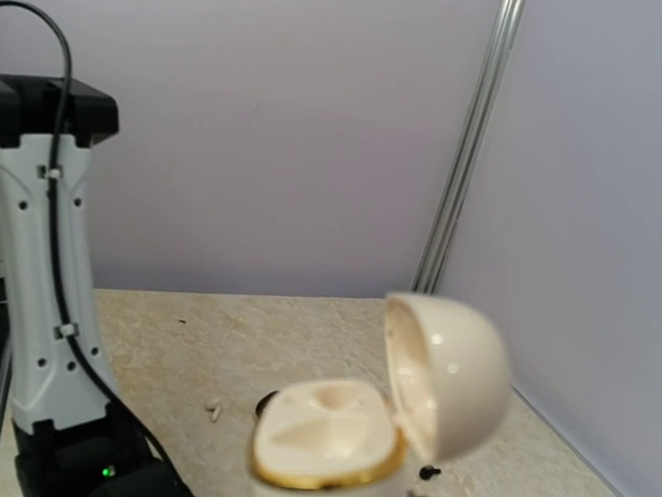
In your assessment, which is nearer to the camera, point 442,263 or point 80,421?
point 80,421

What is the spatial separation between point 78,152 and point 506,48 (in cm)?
82.3

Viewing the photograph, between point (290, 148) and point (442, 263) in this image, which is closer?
point (290, 148)

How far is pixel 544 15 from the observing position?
2.699 feet

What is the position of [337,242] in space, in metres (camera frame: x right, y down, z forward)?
(0.022, -0.011, 0.969)

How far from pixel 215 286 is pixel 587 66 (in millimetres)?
712

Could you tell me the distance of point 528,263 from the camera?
84.0 centimetres

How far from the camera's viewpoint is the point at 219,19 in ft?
2.383

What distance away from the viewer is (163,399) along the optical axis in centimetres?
59.4

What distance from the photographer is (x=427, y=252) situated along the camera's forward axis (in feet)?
3.441

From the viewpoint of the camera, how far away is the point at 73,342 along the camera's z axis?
29.5 centimetres

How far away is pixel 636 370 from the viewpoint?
0.638 m

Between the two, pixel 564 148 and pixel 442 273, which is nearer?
pixel 564 148

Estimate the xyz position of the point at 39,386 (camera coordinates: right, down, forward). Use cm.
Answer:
(-17.0, 8.2, 28.5)

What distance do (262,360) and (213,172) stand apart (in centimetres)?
31.0

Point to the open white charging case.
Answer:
(326,435)

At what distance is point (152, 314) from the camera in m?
0.756

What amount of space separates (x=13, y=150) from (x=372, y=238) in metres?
0.772
